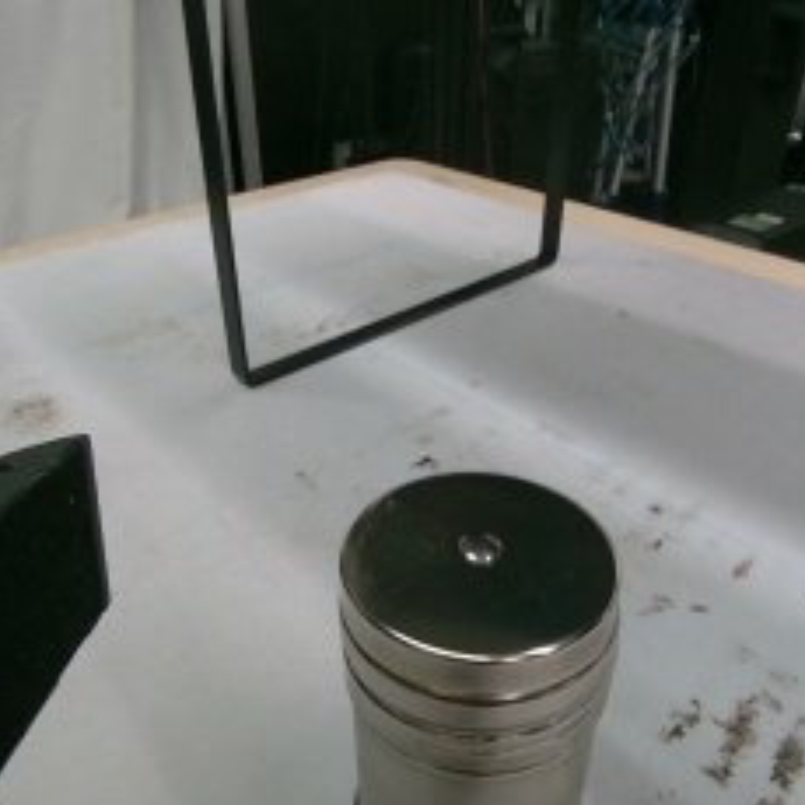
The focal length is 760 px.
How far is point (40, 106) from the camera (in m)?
1.542
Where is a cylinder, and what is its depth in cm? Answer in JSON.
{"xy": [477, 666], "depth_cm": 9.3}
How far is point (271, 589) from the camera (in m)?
0.212
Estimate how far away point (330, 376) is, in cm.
31.5
